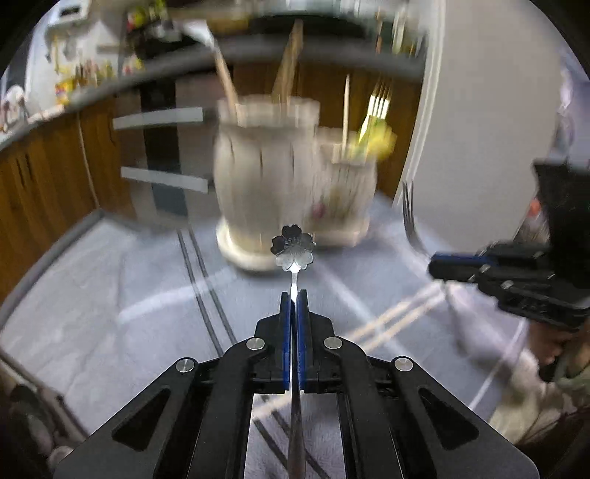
What is the distance between the flower-shaped spoon @ (292, 248) and the cream two-pot ceramic utensil holder @ (280, 177), measured point to point, in inches?
=> 2 inches
Range to the cream two-pot ceramic utensil holder @ (280, 177), in inches?
=> 6 inches
Do you think the surface at (175, 159) or the flower-shaped spoon @ (292, 248) is closer to the camera?
=> The flower-shaped spoon @ (292, 248)
Give me the depth of the surface at (368, 264). (in inches)
=> 10 inches
Measure how far the surface at (147, 138) and the surface at (175, 159) are from each other. (in inches)
=> 6 inches
Along the viewing direction, how far away is the surface at (147, 138), in inches?
=> 24 inches
Is the surface at (431, 317) nearer to the camera than the surface at (317, 382), or the other way round?
=> The surface at (317, 382)
Is the surface at (292, 138) more in the foreground than the surface at (124, 217)?
=> Yes
